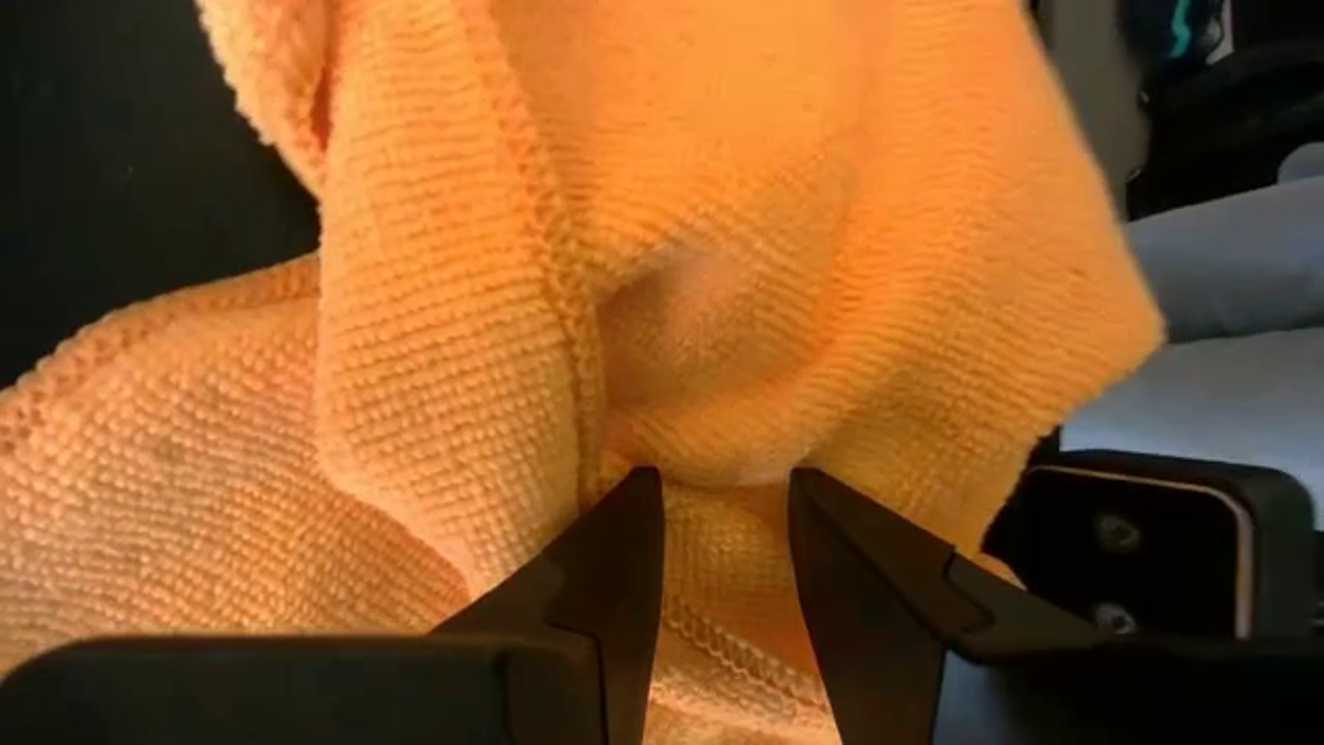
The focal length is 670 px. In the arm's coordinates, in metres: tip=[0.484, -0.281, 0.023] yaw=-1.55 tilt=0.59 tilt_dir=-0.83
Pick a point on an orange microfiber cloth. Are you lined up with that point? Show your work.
Orange microfiber cloth: pixel (718, 251)
Going straight down, the gripper lands at: (730, 495)
Error right in the picture ≈ -0.009 m
Error up in the picture ≈ 0.037 m
Picture right, in the arm's axes = (cos(yaw), sin(yaw)) = (cos(-1.55), sin(-1.55)) = (0.021, -1.000)
Picture up, in the arm's axes = (-sin(yaw), cos(yaw)) = (1.000, 0.021)
Move = error right × picture right + error up × picture up = -0.009 × (0.021, -1.000) + 0.037 × (1.000, 0.021) = (0.037, 0.010) m
New position = tip + move = (0.484, -0.281) + (0.037, 0.010) = (0.521, -0.271) m
Length of the move = √(0.037² + 0.010²) = 0.038 m
Lined up (within 0.02 m)? 0.038 ≥ 0.02, so no
